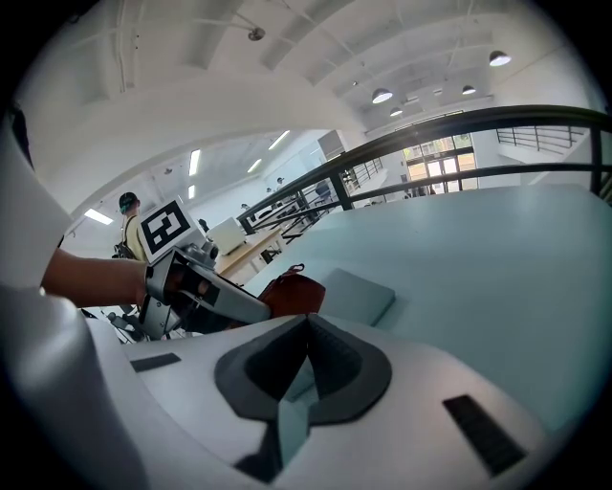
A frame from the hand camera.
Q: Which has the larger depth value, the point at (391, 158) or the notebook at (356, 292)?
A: the point at (391, 158)
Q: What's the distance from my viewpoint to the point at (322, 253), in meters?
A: 0.439 m
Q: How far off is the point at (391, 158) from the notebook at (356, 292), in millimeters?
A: 6928 mm
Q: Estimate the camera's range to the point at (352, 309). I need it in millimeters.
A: 208 mm
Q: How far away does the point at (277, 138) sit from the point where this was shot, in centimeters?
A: 425.3 cm
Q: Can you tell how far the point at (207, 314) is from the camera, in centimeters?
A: 14.4 cm
